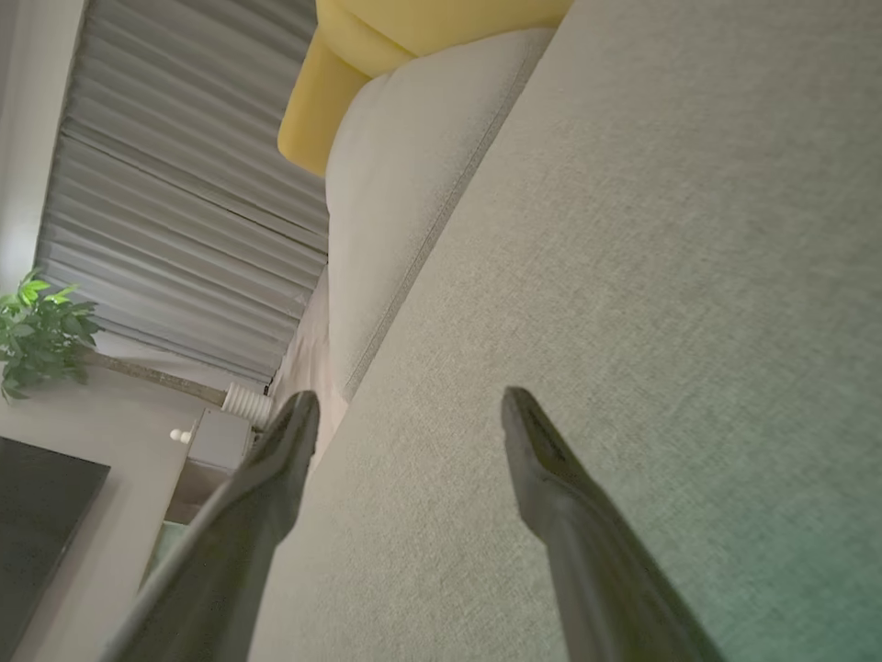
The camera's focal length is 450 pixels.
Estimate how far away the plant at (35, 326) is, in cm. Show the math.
Physical span ≈ 69.0 cm
Edges: (23, 278), (48, 378)
Apparent span = √((48 − 23)² + (378 − 278)²) = 103 px
Distance from the camera = focal length × physical span ÷ apparent span = 450 × 69.0 ÷ 103 = 301.5 cm
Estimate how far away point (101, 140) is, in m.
3.154
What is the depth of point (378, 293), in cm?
61.4
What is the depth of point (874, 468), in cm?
9.2
